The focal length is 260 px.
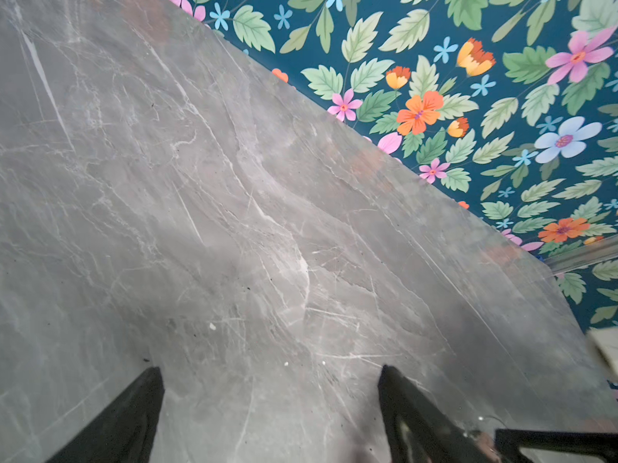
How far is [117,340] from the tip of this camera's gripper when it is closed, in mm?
130

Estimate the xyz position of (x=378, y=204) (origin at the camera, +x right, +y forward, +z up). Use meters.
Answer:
(0.106, 0.428, 0.040)

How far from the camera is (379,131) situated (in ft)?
1.802

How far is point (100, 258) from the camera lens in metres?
0.169

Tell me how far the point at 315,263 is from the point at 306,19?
0.370m

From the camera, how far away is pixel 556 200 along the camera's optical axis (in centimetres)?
65.6

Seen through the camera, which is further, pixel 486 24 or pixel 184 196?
pixel 486 24

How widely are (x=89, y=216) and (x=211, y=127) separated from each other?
0.164 meters

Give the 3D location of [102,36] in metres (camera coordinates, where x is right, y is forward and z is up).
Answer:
(-0.231, 0.262, 0.205)

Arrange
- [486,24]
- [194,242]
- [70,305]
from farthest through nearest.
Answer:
[486,24], [194,242], [70,305]

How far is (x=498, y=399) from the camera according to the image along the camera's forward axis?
369 mm

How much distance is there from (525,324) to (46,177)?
70.8 cm

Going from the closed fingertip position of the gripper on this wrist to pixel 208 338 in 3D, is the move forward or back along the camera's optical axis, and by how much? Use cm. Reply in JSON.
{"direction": "forward", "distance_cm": 9.8}

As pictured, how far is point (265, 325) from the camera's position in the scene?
22.3 centimetres

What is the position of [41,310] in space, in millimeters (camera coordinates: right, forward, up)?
(-166, 139, -46)

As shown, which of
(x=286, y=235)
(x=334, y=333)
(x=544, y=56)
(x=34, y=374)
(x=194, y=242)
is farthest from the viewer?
(x=544, y=56)

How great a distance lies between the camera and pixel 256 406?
190mm

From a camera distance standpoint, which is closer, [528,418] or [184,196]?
[184,196]

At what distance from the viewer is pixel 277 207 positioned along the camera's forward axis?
11.68 inches

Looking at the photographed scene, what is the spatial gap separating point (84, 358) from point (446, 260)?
490mm

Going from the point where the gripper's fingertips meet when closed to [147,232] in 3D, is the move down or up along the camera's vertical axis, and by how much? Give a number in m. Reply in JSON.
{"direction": "up", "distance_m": 0.051}

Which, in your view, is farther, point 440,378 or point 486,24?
point 486,24

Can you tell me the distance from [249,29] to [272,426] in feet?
1.685

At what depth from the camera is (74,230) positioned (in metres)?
0.167

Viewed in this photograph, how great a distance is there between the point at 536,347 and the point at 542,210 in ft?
1.068

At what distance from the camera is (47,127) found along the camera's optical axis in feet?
0.612

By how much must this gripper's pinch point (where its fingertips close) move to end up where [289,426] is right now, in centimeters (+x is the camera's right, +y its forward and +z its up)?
(-0.2, 10.5, -8.9)
